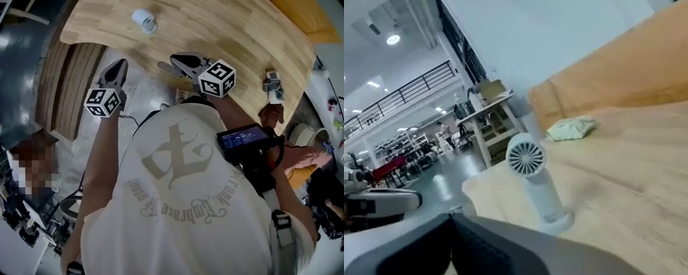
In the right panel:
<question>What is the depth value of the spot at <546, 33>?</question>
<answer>1.00 metres</answer>
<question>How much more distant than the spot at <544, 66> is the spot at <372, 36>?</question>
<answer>2.07 metres</answer>
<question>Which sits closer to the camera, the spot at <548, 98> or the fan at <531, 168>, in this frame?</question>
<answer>the fan at <531, 168></answer>
